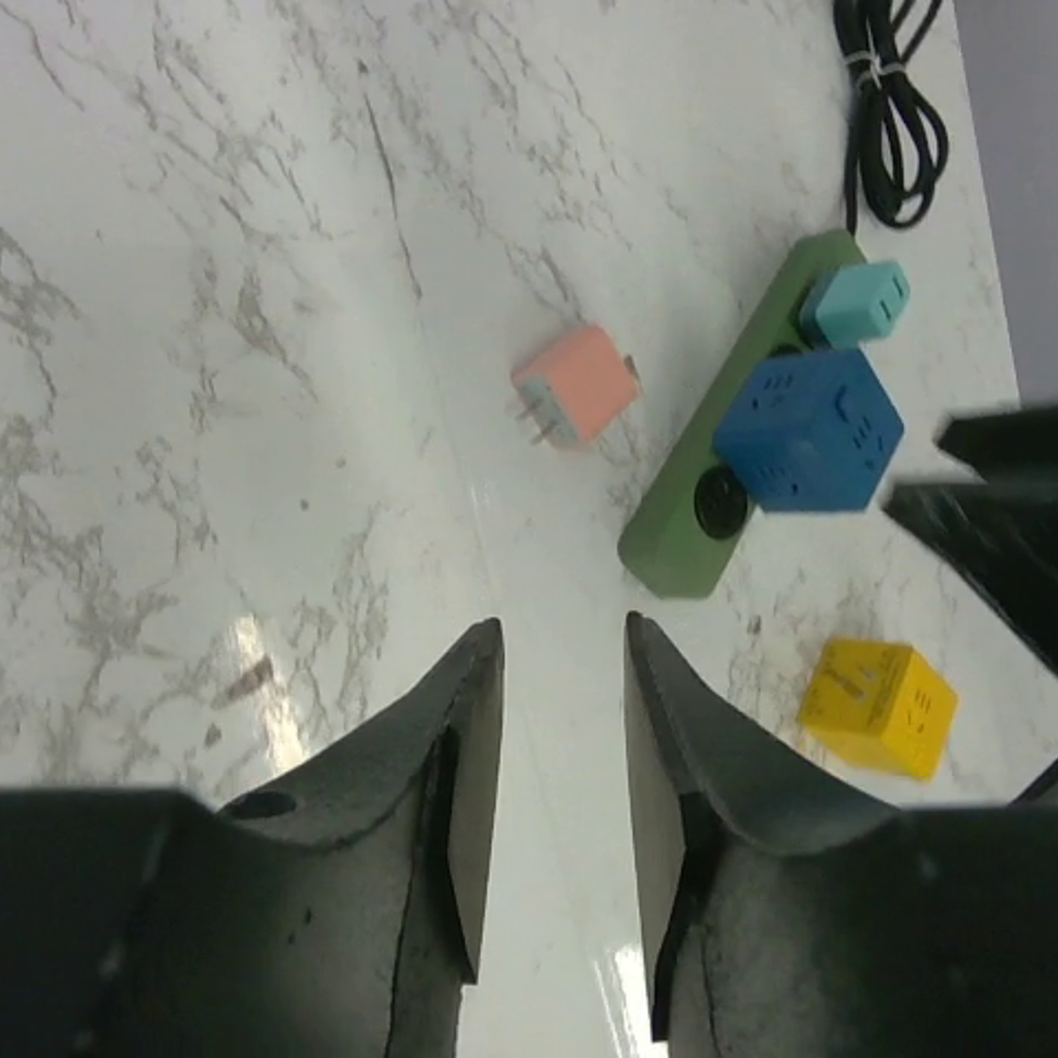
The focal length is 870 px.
Query: If a gripper meant to grasp the rightmost of the pink plug or the blue block at (810, 435) in the image slipped onto the other one, which did it end up grasping?
Result: the pink plug
Query: As the camera sees it, on which side, left or right, is the blue block at (810, 435) free to be touched without a sideways swipe also catching the pink plug?
Result: right
